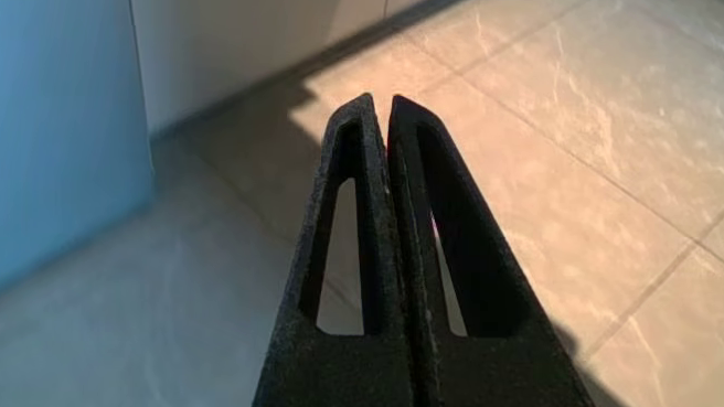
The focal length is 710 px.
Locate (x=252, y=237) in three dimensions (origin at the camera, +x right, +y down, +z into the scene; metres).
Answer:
(-0.193, 0.055, 1.247)

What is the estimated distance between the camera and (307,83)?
4.917 ft

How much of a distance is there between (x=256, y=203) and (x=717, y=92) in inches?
42.40

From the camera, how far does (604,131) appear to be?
1522mm

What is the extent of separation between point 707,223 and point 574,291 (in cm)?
33.6

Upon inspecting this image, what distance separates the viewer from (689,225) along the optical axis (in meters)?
1.39

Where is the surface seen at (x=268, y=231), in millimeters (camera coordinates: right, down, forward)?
(-166, 44, 1261)

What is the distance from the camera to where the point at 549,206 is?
1377 millimetres

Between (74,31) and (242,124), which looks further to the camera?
(242,124)

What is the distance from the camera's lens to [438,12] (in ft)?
5.58

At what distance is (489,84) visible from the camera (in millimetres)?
1569

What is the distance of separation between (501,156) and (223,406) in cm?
72.0

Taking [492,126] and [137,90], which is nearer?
[137,90]

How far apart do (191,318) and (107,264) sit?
0.571ft

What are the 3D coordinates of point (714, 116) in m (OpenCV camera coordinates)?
(0.757, -0.192, 1.587)

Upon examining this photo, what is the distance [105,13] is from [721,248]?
1.14 meters

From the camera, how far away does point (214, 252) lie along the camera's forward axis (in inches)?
48.09

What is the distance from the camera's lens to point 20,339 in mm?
1080

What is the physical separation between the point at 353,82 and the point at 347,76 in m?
0.02

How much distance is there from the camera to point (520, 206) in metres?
1.37
